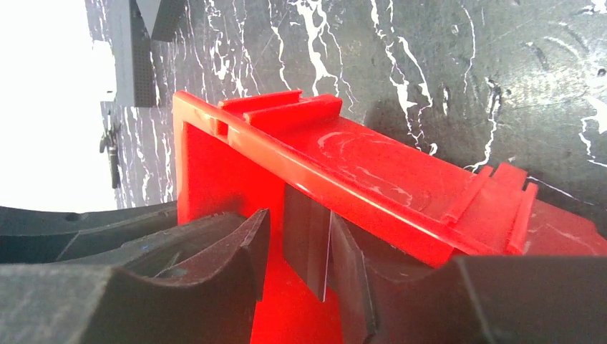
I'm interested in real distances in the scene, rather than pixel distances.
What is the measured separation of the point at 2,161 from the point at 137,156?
35.1 centimetres

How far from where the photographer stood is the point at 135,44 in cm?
44.1

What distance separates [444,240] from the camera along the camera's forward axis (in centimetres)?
7.6

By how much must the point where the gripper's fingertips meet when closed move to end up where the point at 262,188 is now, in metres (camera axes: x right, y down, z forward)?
(-0.023, -0.011, 0.036)

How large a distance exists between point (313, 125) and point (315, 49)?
0.10m

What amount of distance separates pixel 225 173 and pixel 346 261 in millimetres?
81

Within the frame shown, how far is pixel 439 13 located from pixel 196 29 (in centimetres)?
27.9

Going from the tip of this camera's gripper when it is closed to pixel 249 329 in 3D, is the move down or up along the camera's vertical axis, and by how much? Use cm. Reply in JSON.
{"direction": "down", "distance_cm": 3.5}

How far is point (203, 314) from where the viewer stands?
61 mm

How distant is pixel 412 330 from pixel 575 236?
91mm

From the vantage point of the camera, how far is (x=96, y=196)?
74.8 centimetres

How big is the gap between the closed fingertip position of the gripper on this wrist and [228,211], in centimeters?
4.7

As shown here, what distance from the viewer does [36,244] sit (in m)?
0.14

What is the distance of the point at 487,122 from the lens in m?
0.15

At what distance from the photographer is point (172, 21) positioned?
37.4cm

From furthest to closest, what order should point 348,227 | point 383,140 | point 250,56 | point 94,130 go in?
point 94,130, point 250,56, point 383,140, point 348,227

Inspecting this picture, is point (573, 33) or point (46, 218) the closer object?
point (573, 33)

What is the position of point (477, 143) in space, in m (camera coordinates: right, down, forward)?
(0.085, -0.015, 0.151)

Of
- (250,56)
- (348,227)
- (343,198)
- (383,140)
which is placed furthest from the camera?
(250,56)

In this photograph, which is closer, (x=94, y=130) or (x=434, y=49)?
(x=434, y=49)

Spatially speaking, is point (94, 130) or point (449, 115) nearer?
point (449, 115)

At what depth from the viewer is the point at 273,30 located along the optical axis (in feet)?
0.83

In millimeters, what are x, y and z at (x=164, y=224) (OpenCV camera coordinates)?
(-75, 26, 165)

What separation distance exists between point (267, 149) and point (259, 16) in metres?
0.20

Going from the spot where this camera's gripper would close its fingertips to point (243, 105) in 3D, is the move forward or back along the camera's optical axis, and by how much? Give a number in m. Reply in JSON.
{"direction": "back", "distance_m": 0.020}

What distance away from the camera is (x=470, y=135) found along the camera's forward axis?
153 millimetres

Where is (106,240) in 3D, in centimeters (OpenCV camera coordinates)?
(-9.9, 3.3, 15.4)
